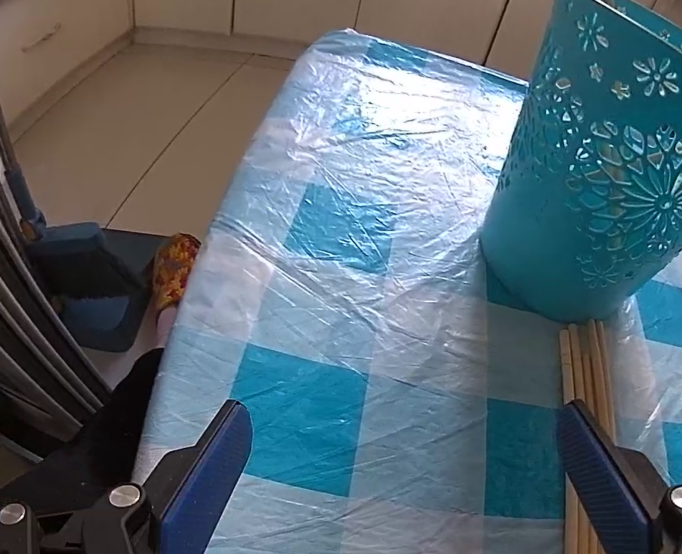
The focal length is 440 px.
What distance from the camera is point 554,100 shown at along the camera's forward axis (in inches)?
6.27

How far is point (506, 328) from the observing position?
0.218 metres

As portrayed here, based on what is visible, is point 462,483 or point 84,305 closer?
point 462,483

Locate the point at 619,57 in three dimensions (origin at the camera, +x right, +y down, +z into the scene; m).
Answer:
(0.096, -0.081, 0.121)

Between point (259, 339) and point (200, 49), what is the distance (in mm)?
1348

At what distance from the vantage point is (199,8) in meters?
1.110

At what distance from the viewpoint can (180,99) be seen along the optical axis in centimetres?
105.5

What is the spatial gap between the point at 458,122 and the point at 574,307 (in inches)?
7.35

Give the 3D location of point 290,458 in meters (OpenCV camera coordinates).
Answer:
(-0.021, 0.071, 0.164)

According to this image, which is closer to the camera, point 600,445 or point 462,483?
point 600,445

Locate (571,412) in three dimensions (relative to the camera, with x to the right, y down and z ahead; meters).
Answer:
(0.060, 0.036, 0.101)

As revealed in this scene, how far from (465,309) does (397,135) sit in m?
0.148

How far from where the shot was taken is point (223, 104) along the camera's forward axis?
41.61 inches

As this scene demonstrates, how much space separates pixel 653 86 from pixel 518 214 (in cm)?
10.0

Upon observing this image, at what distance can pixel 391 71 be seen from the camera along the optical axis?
0.364 m

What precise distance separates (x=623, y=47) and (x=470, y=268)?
14.8 cm

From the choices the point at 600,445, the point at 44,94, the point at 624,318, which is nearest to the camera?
the point at 600,445

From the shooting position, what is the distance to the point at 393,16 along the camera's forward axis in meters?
1.033

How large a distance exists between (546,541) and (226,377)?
155mm

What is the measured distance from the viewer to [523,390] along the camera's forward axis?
0.196m

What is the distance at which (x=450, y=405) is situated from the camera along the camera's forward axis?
18.7cm

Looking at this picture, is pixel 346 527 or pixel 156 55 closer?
pixel 346 527

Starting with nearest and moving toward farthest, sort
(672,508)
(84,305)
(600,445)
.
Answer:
1. (672,508)
2. (600,445)
3. (84,305)
